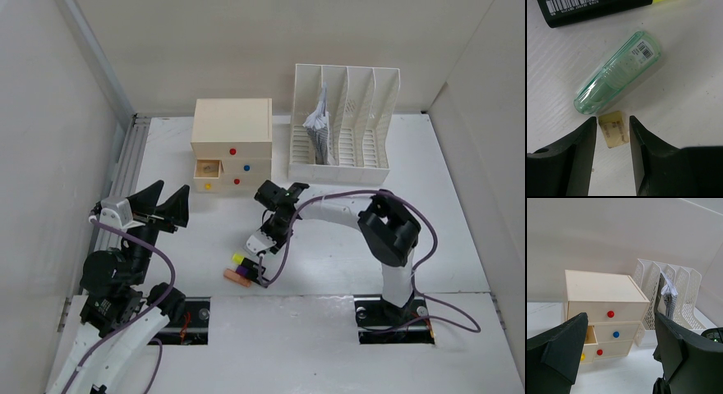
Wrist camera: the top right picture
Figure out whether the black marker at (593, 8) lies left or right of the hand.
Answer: Left
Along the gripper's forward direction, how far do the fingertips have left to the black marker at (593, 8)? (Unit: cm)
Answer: 3.1 cm
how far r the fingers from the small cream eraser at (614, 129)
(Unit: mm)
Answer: 11 mm
